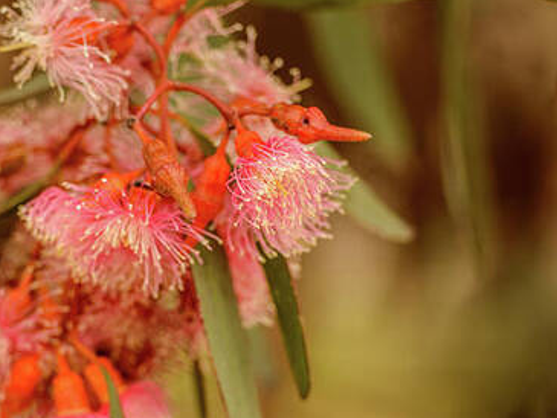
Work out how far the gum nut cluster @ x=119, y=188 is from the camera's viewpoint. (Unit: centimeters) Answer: 33.3 cm
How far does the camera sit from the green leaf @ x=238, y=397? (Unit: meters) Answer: 0.340 m
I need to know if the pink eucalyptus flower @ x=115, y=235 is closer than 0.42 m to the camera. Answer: Yes
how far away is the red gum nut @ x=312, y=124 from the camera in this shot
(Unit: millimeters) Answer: 329 mm
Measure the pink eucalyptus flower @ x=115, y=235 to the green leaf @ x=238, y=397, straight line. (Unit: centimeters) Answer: 4.0 cm
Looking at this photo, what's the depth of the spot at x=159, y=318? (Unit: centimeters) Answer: 35.9 cm
